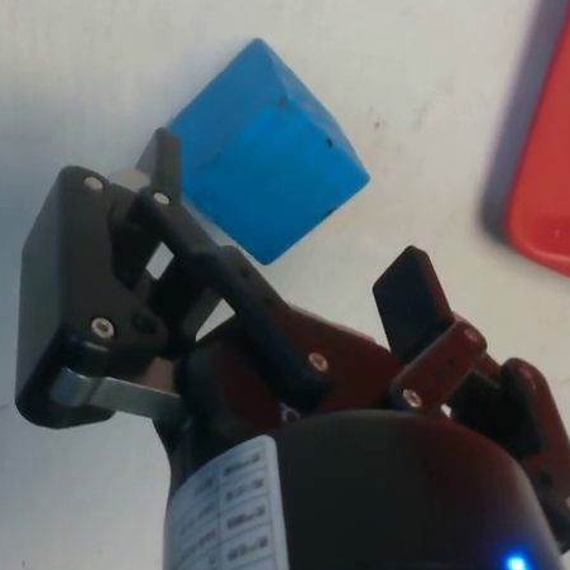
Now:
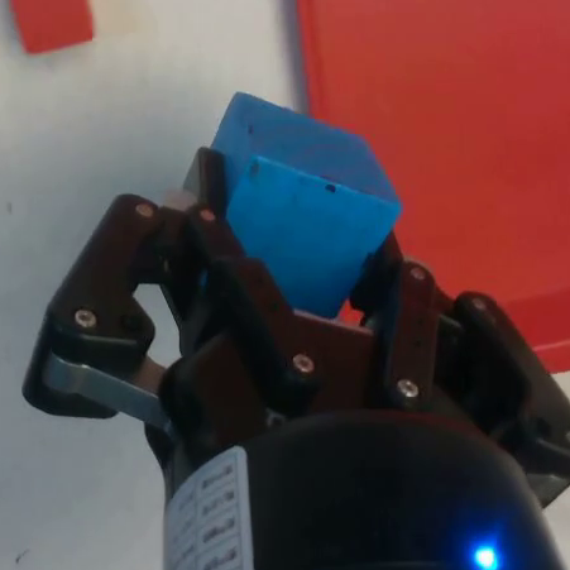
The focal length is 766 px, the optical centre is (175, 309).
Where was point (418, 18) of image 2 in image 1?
out of view
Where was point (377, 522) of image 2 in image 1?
on the gripper
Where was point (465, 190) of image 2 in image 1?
out of view
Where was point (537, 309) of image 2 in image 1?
out of view
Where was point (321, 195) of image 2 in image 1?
moved
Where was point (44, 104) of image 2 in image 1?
out of view
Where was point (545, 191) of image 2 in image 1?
out of view
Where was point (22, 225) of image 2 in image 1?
out of view
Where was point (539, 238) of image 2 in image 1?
out of view
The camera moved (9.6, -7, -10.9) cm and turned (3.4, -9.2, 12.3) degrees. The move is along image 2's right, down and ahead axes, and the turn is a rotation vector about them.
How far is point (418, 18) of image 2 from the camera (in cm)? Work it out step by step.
Same point in image 1: out of view, so can't triangulate
Depth by eye ≈ 33.5 cm
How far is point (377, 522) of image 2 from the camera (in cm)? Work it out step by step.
Same point in image 1: it moves with the camera, so can't triangulate
Depth by eye ≈ 10.5 cm
